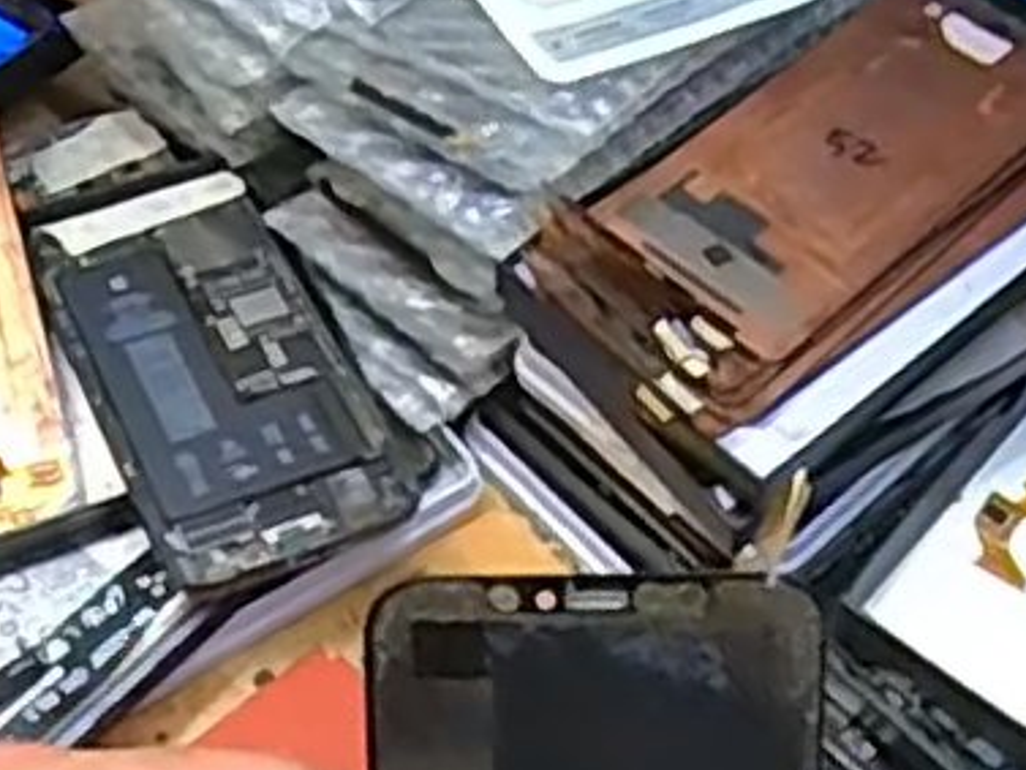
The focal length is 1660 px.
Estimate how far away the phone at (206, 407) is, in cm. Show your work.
Opposite edges: (151, 192), (317, 559)
Real size across the view ~ 11.6 cm
Size in the image = sqrt((317 - 151)**2 + (559 - 192)**2) = 403 px
Distance = focal length * real size / size in the image = 1660 * 11.6 / 403 = 47.8 cm
